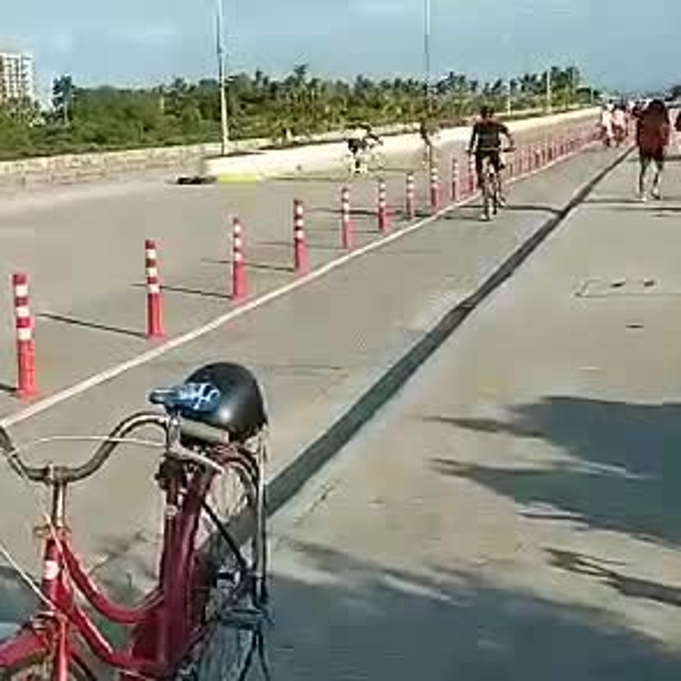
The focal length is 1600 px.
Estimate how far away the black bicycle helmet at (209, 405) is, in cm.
513.3
